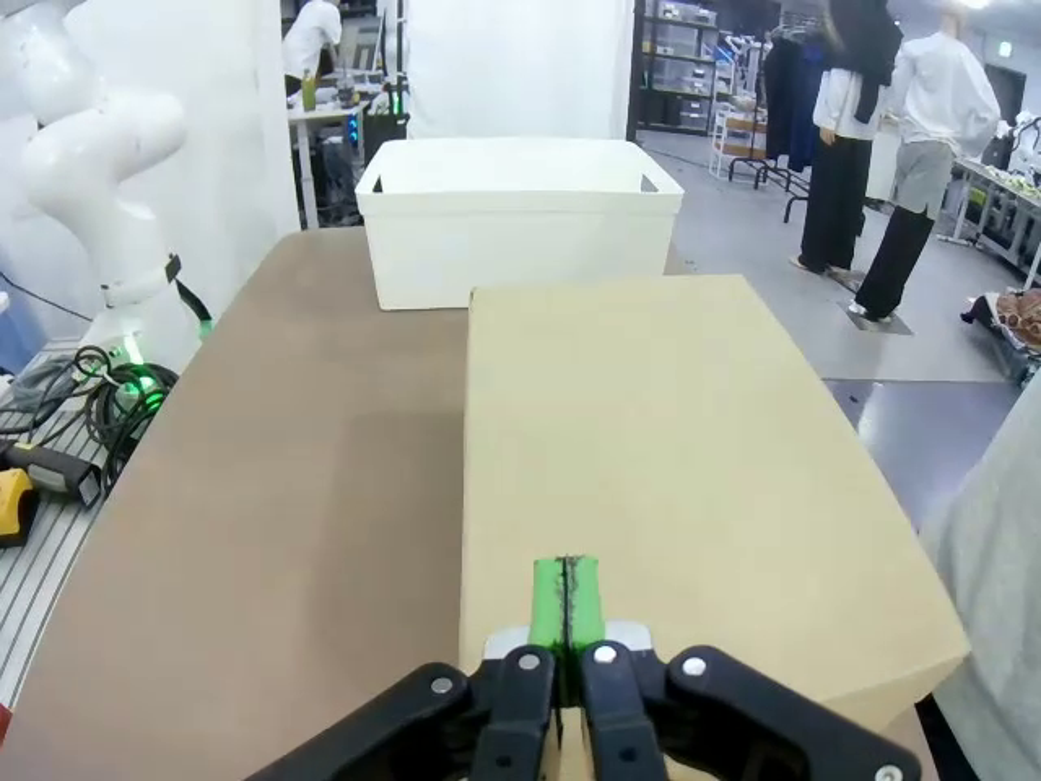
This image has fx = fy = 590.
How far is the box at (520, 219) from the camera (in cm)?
62.6
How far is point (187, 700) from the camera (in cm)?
27.5
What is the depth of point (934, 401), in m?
1.927
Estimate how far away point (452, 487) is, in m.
0.406
